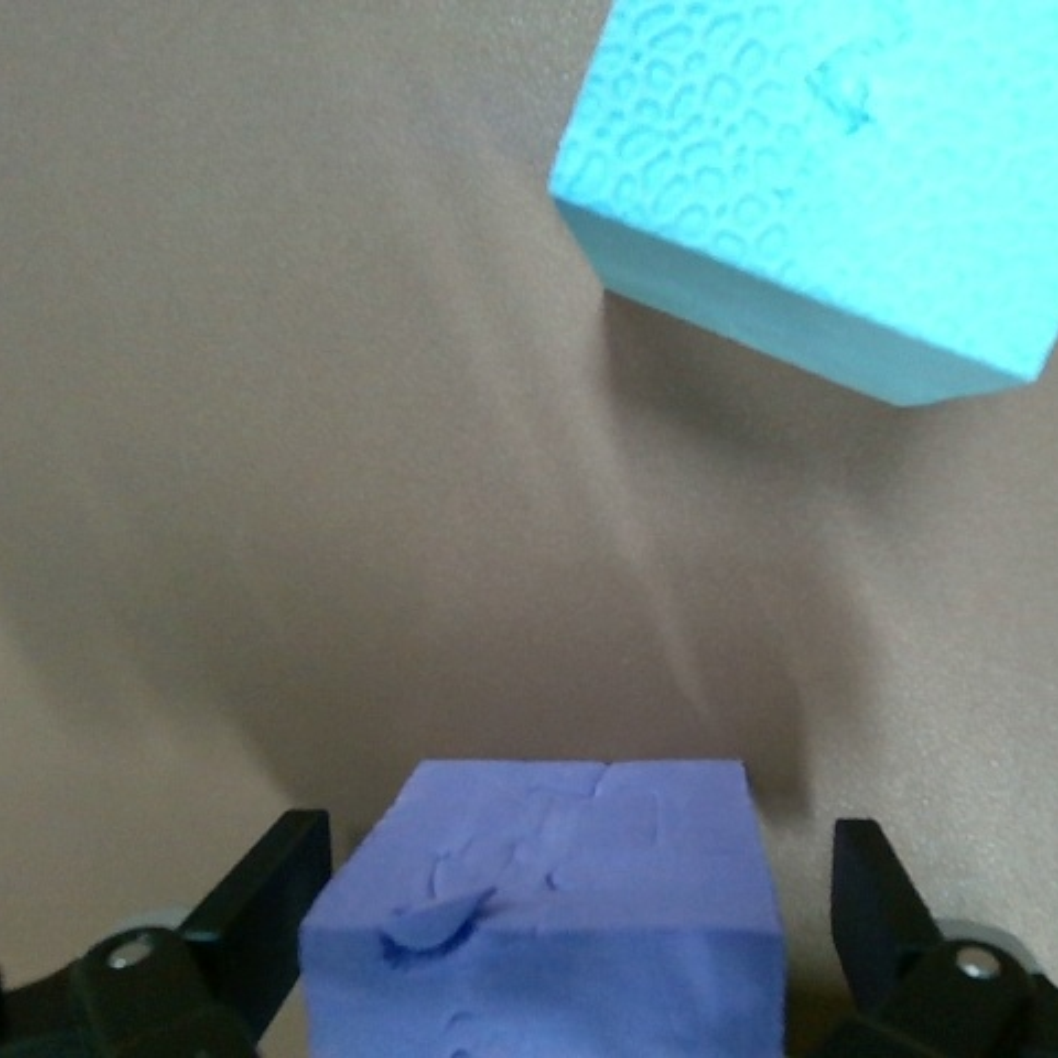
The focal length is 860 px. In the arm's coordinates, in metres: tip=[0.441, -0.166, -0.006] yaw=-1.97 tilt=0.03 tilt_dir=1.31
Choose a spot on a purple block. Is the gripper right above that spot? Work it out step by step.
Purple block: at (545, 907)
Where the gripper would land: (584, 855)
Error right in the image ≈ 0.000 m
Error up in the image ≈ 0.020 m, ignoring height (the point only appears below the landing spot because of the viewpoint)
Image right, in the arm's axes = (cos(yaw), sin(yaw)) = (cos(-1.97), sin(-1.97)) = (-0.389, -0.921)
Image up, in the arm's axes = (-sin(yaw), cos(yaw)) = (0.921, -0.389)
Move = error right * image right + error up * image up = 0.000 * (-0.389, -0.921) + 0.020 * (0.921, -0.389) = (0.018, -0.008) m
Goal = tip + move = (0.441, -0.166) + (0.018, -0.008) = (0.459, -0.174) m
Length of the move = sqrt(0.018^2 + (-0.008)^2) = 0.01970 m
Lined up (within 0.02 m)? 0.01970 < 0.02, so yes
